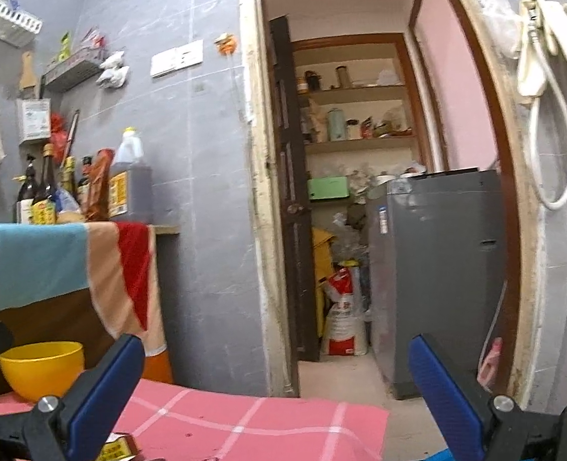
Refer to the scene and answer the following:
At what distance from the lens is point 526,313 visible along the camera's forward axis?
613mm

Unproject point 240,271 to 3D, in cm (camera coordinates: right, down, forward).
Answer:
(-10.4, 10.0, 73.7)

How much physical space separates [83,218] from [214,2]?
749mm

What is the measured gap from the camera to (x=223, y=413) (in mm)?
308

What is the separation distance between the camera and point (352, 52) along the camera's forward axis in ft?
6.329

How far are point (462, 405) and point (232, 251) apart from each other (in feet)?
2.292

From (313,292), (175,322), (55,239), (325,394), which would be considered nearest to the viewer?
(55,239)

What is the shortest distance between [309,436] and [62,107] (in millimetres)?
1252

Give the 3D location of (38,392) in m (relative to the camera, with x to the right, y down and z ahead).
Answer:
(-0.312, 0.201, 0.254)

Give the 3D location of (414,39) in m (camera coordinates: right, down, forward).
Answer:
(0.904, -1.324, 1.674)

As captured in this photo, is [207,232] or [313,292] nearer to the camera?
[207,232]

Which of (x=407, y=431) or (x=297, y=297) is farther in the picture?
(x=297, y=297)

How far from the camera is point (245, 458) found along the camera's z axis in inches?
8.84

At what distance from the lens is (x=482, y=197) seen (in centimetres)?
96.7

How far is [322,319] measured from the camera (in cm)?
162.9

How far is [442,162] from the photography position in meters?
1.672

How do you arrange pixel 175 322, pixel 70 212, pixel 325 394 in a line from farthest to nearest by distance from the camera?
pixel 325 394
pixel 175 322
pixel 70 212

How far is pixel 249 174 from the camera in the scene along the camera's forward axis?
2.408ft

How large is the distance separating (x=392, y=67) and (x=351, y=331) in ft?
6.039

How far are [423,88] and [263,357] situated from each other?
6.196 feet

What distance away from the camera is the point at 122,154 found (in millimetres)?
640

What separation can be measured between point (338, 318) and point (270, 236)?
99.3 cm

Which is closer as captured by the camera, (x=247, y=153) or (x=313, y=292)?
(x=247, y=153)
